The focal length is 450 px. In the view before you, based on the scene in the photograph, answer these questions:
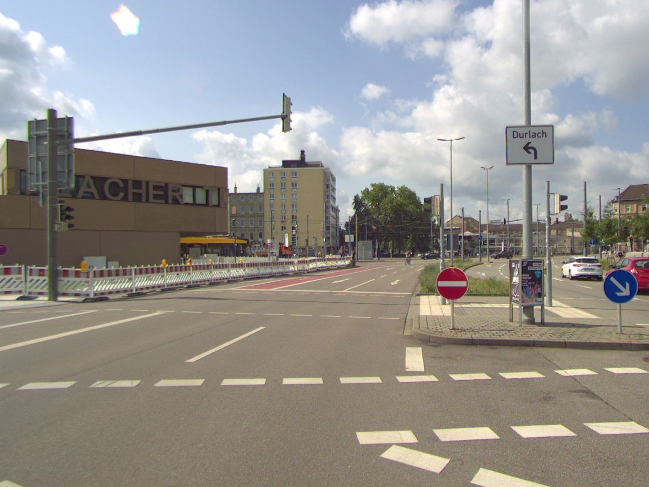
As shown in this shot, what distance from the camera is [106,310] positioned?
11276mm

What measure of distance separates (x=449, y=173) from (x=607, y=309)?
33305 millimetres

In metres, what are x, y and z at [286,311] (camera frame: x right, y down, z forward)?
(-0.91, 1.59, 11.04)

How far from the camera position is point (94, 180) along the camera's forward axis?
2894 centimetres

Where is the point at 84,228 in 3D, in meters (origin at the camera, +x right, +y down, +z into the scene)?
(-14.30, -0.86, 28.41)

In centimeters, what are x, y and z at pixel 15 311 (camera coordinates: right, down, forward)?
(-753, 161, 1170)

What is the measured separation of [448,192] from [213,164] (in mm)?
22180

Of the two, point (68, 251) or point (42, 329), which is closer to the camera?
point (42, 329)

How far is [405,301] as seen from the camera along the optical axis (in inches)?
538

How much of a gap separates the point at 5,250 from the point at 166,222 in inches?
344

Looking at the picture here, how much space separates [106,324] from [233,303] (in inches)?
146

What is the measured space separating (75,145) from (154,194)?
5163 millimetres

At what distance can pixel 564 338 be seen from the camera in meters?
7.12

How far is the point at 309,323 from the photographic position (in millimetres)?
9378

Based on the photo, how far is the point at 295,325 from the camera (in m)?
8.84

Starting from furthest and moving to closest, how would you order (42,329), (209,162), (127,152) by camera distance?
(209,162), (127,152), (42,329)

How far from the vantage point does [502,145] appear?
8758mm

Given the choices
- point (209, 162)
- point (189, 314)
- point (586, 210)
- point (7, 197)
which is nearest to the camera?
point (189, 314)

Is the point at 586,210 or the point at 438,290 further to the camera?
the point at 586,210

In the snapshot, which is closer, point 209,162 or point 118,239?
point 118,239

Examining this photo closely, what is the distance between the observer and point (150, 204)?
101ft

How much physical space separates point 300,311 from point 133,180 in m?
23.3

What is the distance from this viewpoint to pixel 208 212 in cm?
3319
